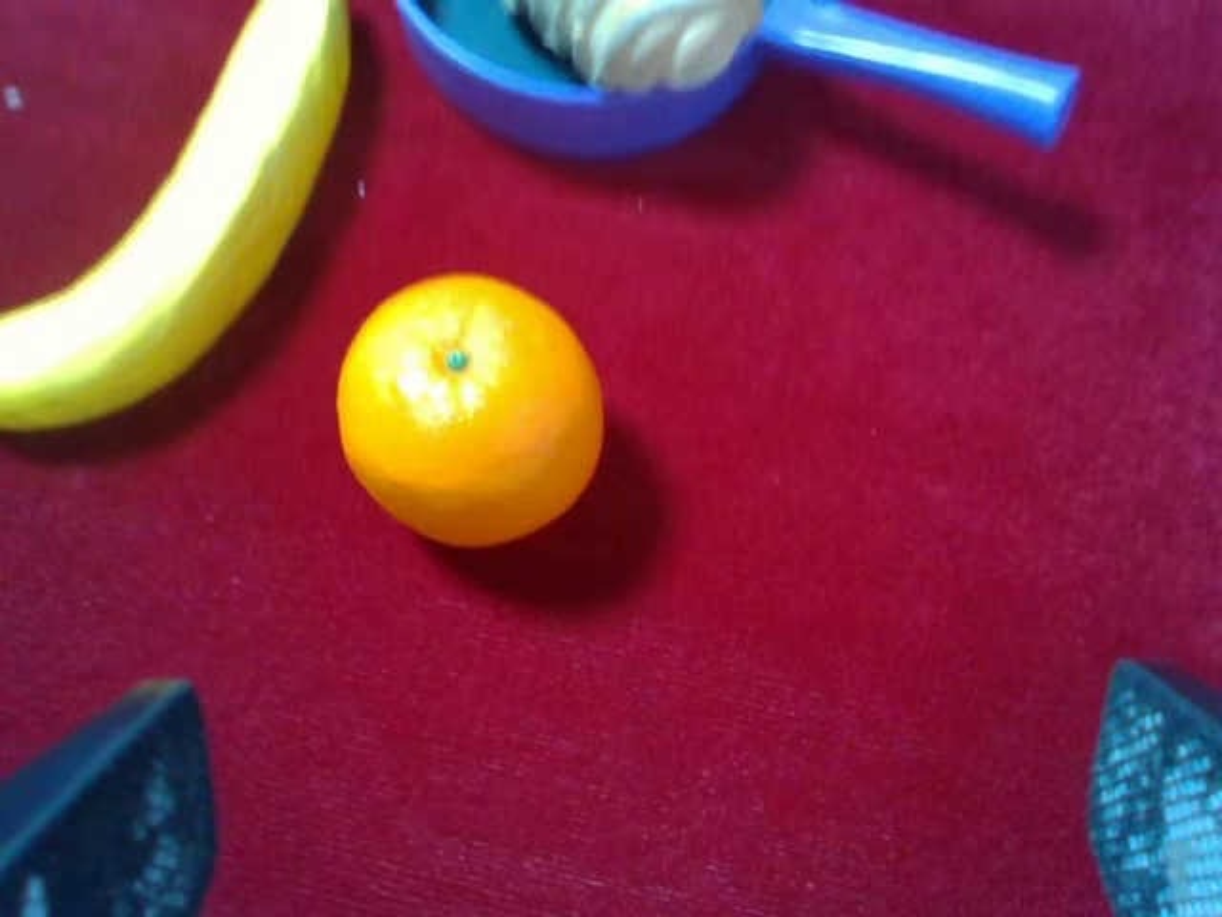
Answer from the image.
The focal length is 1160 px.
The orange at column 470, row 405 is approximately 3.1 in in width.
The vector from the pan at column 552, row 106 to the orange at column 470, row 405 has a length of 4.9 in.
